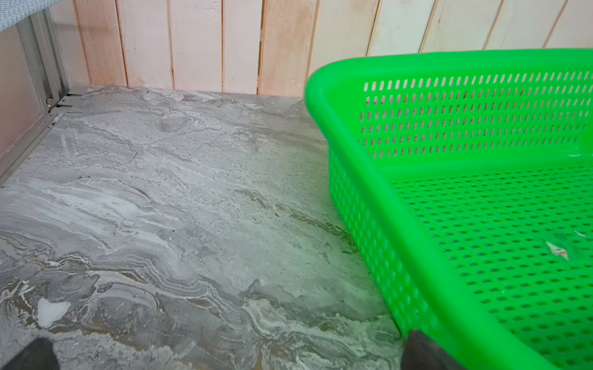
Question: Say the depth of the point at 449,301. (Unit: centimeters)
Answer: Close to 14.5 centimeters.

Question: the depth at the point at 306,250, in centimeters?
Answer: The point at 306,250 sits about 26.9 centimeters away.

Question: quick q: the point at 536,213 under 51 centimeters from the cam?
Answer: Yes.

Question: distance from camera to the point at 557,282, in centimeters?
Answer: Around 28.4 centimeters.

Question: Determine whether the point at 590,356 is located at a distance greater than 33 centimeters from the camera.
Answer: No.

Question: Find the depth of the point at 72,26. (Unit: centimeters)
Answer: Estimated at 36.4 centimeters.

